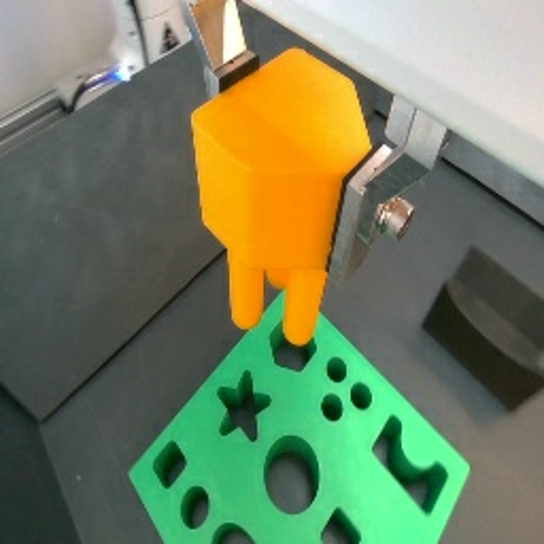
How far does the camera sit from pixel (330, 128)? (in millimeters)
123 mm or so.

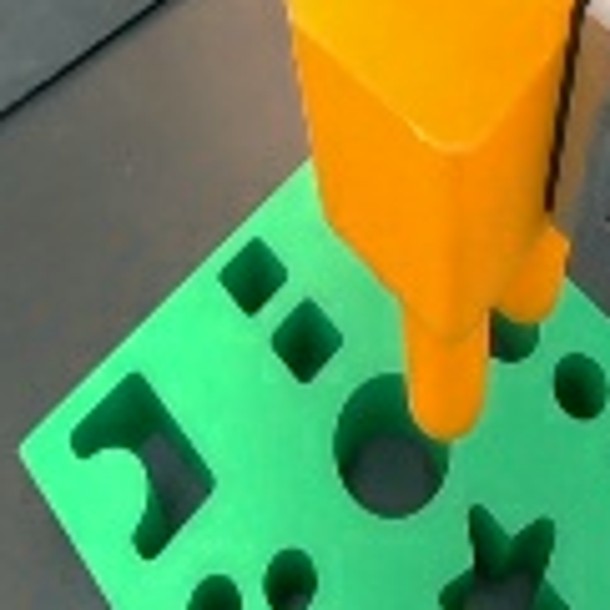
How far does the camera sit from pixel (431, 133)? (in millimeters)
101 mm or so.

